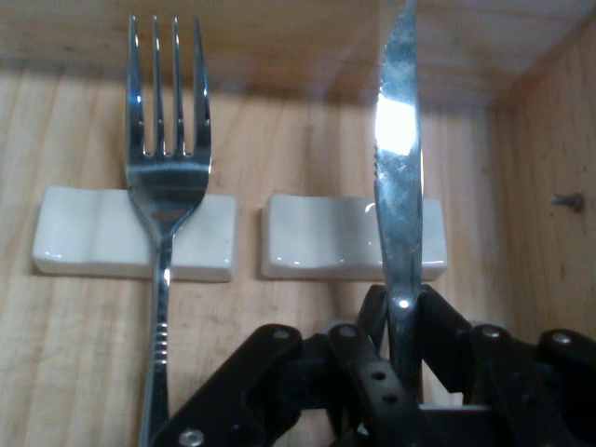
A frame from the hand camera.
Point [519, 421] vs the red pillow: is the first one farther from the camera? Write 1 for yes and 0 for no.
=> Red pillow not visible
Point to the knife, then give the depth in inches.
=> [399, 168], 7.2 inches
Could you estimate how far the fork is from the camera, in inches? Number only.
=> 8.5
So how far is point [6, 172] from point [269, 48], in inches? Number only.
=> 4.8
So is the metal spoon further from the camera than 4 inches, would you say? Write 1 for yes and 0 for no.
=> Metal spoon not visible
